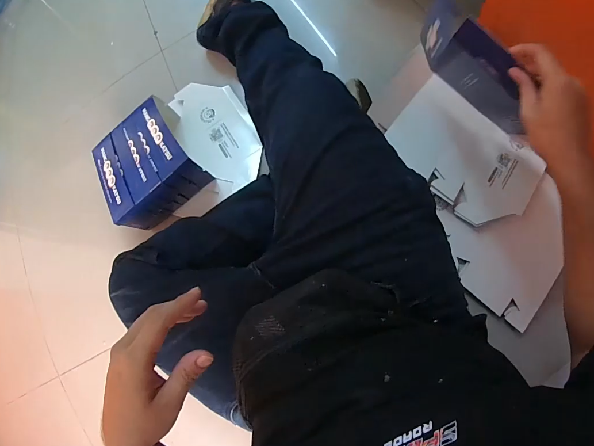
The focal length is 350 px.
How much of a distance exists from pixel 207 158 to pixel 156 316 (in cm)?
48.1

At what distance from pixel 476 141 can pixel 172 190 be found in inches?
22.81

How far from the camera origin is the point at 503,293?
54.4 centimetres

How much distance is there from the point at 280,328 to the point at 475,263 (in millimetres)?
388

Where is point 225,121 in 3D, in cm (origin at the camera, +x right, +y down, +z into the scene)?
(-15.0, -21.1, 70.4)

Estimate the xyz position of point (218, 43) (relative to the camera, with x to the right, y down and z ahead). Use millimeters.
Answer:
(-165, -366, 644)

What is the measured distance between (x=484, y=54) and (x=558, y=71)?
0.102m

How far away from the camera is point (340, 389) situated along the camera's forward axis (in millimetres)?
293

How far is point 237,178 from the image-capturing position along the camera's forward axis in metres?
0.675

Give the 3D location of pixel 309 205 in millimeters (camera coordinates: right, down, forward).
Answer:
(16, -21, 442)

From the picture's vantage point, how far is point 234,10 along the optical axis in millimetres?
641

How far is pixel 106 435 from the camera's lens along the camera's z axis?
0.240 metres

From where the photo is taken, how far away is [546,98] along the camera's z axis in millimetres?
261

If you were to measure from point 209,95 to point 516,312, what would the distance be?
755 millimetres

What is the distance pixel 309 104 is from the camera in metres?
0.459

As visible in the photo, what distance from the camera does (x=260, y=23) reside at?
0.613 metres

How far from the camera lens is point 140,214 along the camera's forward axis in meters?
0.591
